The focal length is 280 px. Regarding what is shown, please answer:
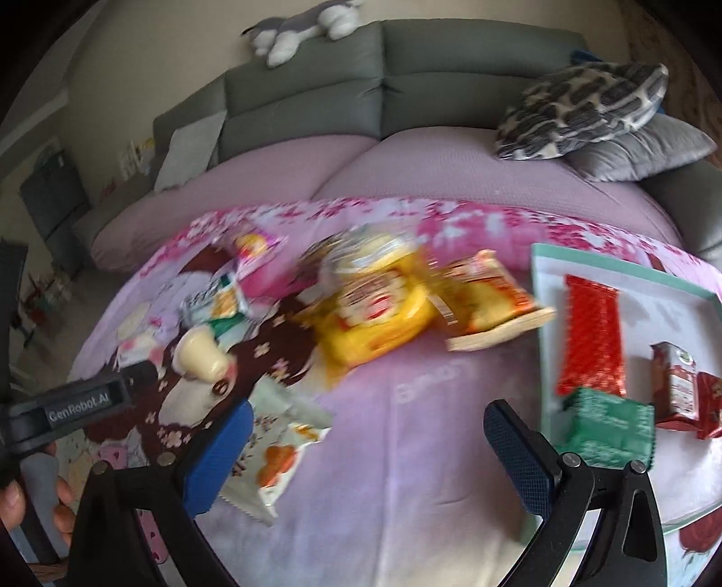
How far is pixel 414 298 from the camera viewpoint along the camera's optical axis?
6.35 inches

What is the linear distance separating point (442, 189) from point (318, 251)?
0.23 meters

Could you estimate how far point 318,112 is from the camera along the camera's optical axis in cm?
76.5

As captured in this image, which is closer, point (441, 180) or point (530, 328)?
point (530, 328)

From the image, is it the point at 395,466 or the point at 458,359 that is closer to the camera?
the point at 395,466

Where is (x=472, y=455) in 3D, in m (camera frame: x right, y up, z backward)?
(0.060, -0.077, -0.135)

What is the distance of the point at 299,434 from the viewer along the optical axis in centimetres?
14.8

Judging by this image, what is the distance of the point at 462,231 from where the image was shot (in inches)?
10.65

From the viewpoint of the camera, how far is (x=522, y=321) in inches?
5.59

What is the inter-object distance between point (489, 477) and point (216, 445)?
5.30 inches

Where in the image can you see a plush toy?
[297, 27]

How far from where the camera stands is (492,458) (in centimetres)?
13.0

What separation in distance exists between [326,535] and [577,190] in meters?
0.51

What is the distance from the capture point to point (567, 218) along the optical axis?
0.862ft

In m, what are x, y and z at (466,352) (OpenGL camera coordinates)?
(0.068, -0.023, -0.179)

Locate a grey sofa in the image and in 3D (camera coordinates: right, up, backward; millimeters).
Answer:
[384,90], at (61, 769, -702)

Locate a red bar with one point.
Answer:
(591, 334)

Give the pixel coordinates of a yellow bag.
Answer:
(379, 311)

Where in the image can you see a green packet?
(608, 425)

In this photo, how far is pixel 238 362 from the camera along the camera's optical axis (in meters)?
0.21

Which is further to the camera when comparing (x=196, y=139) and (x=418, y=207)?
(x=196, y=139)

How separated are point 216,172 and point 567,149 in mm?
981

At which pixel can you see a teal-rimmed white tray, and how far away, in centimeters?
[552, 290], 19.8 centimeters
